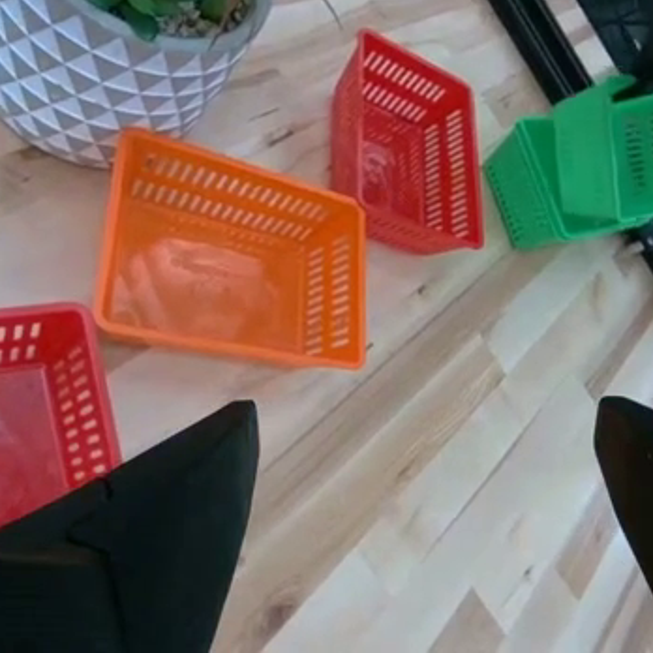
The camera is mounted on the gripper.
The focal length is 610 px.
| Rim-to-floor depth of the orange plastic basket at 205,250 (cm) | 5.6cm |
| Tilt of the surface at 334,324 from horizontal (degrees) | 81 deg |
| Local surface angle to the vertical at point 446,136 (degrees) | 9 deg |
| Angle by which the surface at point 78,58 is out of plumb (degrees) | 1 deg |
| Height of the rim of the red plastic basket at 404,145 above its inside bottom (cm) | 5.5cm |
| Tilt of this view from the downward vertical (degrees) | 35 deg |
